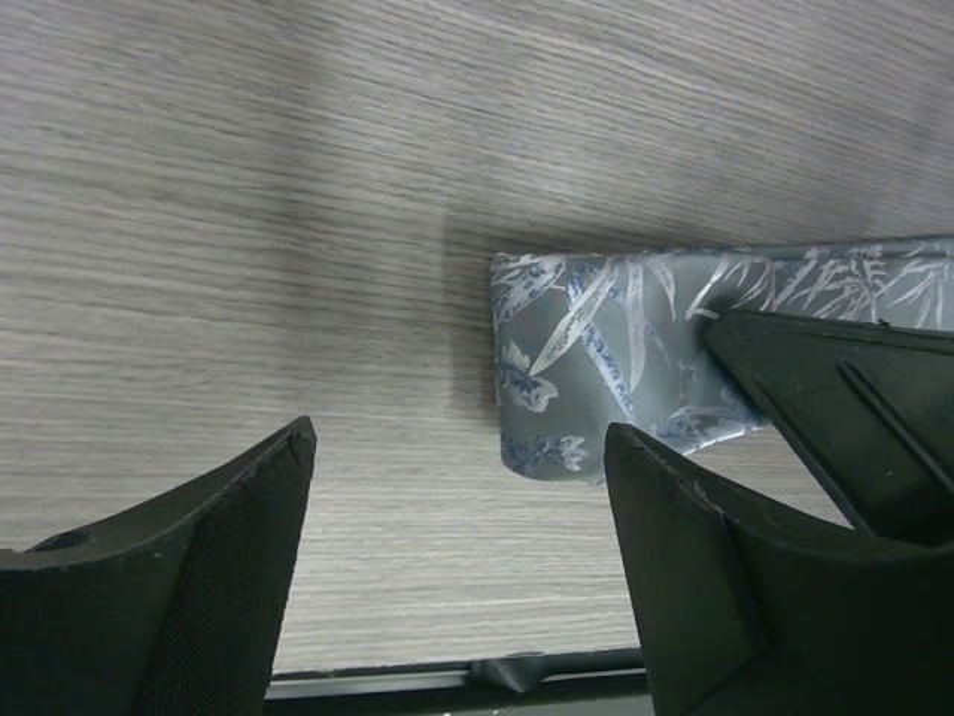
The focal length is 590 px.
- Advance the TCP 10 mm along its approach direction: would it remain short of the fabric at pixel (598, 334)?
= yes
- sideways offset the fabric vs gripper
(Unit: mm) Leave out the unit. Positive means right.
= 36
